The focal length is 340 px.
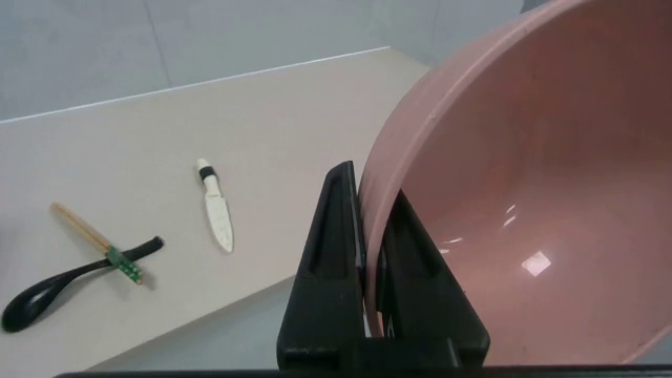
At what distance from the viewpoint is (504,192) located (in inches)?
6.01

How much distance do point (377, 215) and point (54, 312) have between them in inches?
16.98

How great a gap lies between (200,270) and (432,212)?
34.7cm

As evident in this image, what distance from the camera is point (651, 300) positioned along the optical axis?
135mm

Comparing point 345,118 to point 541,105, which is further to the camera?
point 345,118

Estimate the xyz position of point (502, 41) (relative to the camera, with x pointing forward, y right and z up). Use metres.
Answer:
(0.079, 0.039, 0.035)

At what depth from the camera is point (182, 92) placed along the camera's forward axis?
765 millimetres

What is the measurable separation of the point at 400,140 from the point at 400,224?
0.022m

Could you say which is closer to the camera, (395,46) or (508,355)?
(508,355)

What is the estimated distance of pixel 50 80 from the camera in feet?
2.125

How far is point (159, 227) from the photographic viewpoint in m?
0.465

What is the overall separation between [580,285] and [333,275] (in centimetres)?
13.0

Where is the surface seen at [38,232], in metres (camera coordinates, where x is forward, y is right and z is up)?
(0.445, -0.383, -0.051)

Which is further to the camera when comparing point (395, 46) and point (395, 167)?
point (395, 46)

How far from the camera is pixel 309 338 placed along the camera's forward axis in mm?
64

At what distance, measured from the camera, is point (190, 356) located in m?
0.429

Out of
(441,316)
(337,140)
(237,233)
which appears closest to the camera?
(441,316)

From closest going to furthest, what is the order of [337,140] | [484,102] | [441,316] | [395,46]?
[441,316] < [484,102] < [337,140] < [395,46]

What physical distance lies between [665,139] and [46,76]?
0.859m

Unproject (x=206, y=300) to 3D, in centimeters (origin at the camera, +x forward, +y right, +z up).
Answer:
(38.4, -14.1, -12.0)

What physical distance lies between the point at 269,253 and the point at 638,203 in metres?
0.372

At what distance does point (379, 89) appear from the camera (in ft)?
2.810

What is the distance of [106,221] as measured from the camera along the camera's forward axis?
18.45 inches
